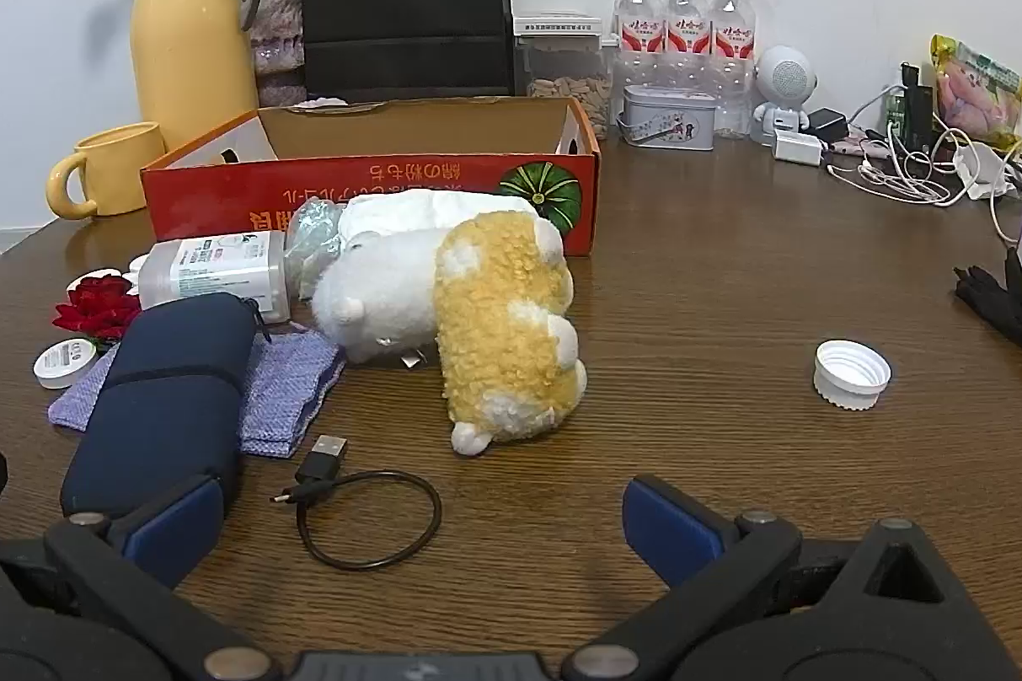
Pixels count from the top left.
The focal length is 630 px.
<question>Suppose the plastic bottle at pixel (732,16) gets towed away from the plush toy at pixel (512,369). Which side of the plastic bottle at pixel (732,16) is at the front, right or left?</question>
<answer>right</answer>
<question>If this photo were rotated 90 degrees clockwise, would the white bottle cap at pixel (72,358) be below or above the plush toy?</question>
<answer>above</answer>
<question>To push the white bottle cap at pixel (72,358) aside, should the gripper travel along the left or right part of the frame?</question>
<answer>left</answer>
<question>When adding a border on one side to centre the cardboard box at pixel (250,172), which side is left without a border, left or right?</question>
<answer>right</answer>
